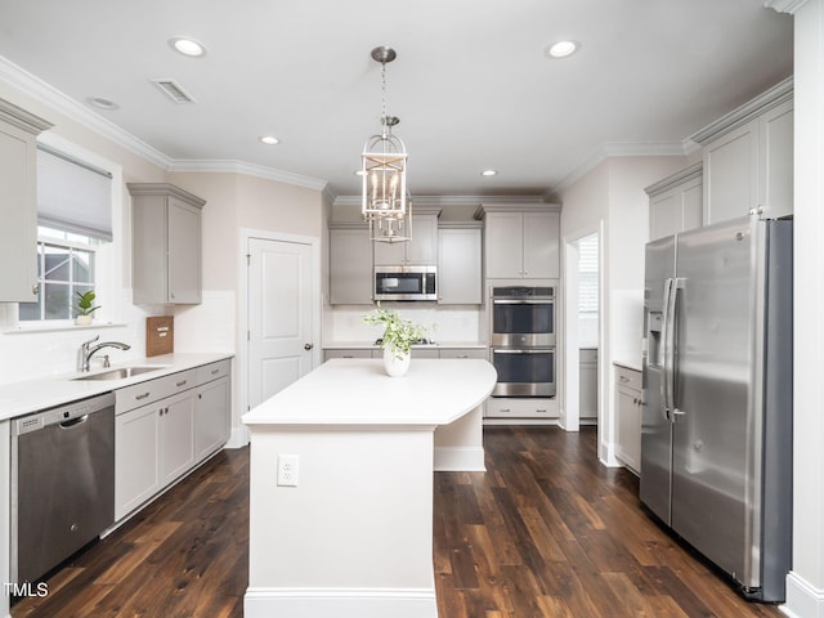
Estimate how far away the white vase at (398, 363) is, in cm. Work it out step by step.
Edges: (391, 346), (391, 377)
Actual size ~ 18.2 cm
Apparent size = 377 - 346 = 31 px
Focal length ~ 430 px
Depth = focal length * actual size / apparent size = 430 * 18.2 / 31 = 252.5 cm
